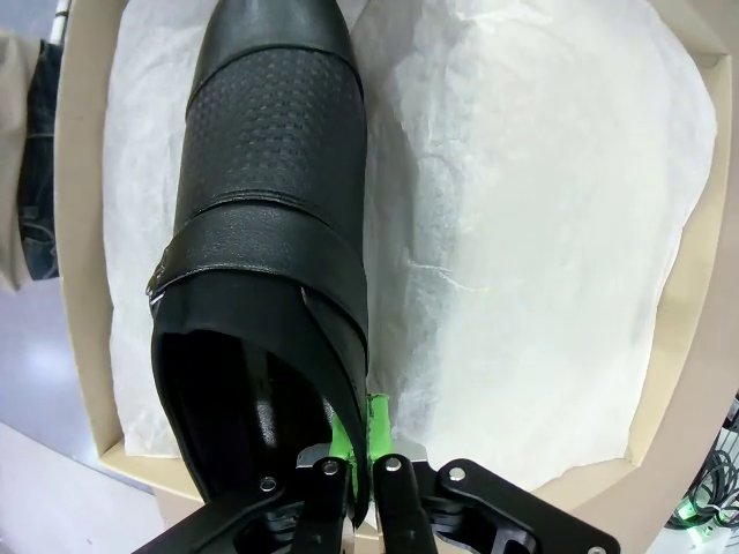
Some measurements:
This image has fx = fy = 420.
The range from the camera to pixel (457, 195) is 15.9 centimetres.
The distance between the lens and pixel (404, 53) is 17.5 centimetres.
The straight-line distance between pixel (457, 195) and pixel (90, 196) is 20.5 centimetres.
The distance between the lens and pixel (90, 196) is 20.7 centimetres.
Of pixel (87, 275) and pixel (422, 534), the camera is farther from pixel (87, 275).
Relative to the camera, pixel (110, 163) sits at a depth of 21.0 centimetres.
